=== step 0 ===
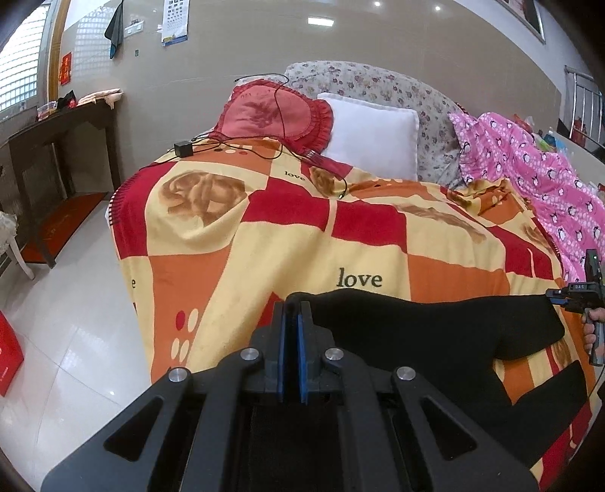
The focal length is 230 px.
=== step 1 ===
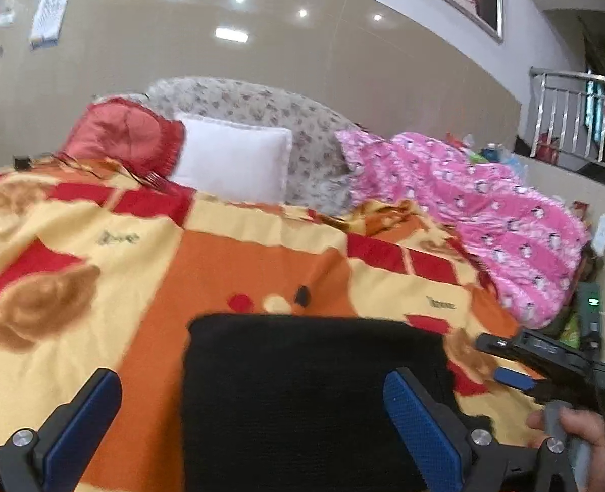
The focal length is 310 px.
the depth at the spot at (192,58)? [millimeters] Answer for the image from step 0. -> 934 millimeters
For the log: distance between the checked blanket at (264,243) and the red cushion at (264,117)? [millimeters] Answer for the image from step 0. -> 649 millimeters
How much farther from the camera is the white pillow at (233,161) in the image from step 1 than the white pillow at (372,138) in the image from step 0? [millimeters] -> 218 millimeters
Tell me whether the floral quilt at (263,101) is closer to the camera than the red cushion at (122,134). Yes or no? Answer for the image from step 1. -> no
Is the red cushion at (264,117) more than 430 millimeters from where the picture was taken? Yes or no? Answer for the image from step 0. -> yes
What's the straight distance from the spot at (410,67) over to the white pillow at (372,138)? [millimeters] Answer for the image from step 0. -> 722 millimeters
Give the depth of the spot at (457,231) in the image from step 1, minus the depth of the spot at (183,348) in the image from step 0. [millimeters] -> 811 millimeters
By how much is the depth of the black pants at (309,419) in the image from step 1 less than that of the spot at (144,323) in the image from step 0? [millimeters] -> 245 millimeters
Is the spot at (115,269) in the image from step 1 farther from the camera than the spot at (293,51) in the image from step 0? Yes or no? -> no
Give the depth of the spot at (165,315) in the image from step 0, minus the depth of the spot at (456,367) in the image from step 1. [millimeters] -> 57 millimeters
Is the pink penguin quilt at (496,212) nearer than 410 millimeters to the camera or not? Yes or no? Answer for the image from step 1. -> no
